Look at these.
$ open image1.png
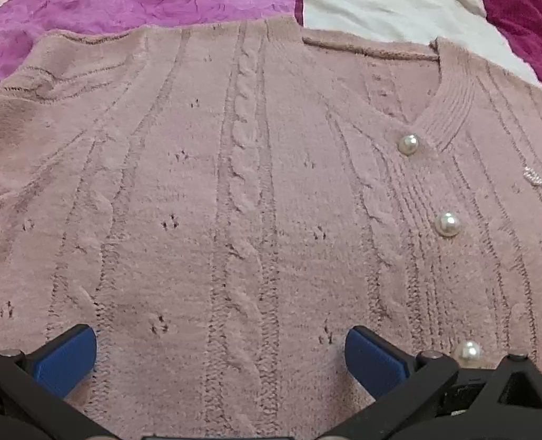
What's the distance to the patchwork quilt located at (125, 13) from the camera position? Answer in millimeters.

about 341 mm

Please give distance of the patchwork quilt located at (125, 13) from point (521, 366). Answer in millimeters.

about 415 mm

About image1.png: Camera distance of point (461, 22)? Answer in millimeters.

about 416 mm

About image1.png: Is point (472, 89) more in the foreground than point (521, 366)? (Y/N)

N

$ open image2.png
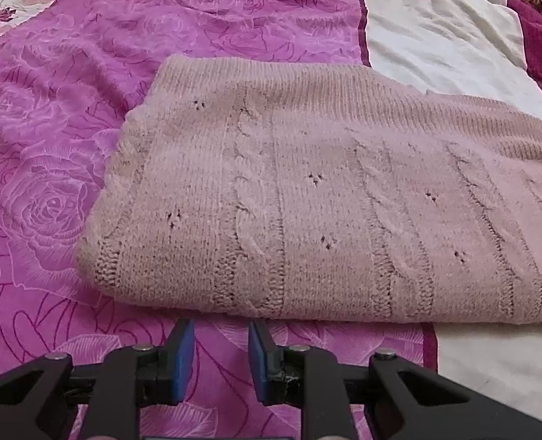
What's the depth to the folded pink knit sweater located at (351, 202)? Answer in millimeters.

about 219 mm

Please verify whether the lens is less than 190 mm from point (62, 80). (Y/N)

N

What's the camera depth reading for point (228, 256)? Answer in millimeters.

about 173 mm

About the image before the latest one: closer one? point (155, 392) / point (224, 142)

point (155, 392)

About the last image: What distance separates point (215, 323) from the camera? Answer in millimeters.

about 179 mm

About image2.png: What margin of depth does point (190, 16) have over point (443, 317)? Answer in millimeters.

about 191 mm

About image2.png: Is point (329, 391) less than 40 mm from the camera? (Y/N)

N

